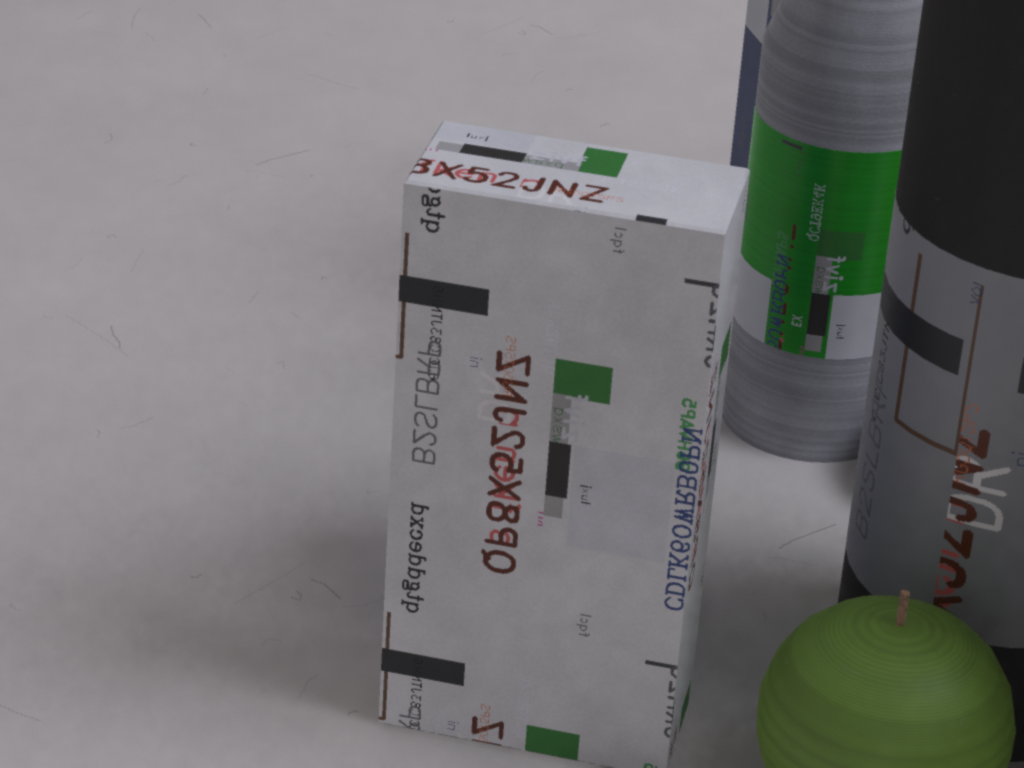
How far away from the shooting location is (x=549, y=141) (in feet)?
2.523

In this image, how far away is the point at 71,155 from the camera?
113.7 cm

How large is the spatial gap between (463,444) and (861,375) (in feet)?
0.722

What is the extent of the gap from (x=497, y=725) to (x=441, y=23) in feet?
1.702

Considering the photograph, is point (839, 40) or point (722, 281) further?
point (839, 40)

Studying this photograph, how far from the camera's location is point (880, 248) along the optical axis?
3.059 feet

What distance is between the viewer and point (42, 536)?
904 millimetres

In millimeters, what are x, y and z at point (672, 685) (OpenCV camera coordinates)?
(44, 83, 800)

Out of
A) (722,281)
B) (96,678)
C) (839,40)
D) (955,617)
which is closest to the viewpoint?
(722,281)

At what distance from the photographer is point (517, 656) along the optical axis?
0.808 m

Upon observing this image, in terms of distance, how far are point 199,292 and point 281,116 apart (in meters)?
0.154

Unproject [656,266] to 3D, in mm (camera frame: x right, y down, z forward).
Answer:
(37, -30, 739)

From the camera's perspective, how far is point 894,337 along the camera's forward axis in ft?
2.616

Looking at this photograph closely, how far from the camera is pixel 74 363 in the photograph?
0.997m

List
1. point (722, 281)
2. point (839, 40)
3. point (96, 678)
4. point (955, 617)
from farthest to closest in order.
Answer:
point (839, 40) > point (96, 678) > point (955, 617) > point (722, 281)

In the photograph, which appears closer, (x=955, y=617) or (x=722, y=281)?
(x=722, y=281)

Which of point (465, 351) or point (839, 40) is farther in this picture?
point (839, 40)

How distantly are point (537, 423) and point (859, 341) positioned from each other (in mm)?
210

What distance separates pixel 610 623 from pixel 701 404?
0.076 metres

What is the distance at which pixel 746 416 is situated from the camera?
38.36 inches

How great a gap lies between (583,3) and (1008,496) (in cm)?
56.0

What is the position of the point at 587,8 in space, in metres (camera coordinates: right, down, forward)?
(0.034, -0.168, 1.297)

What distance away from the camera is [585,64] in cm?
124.3
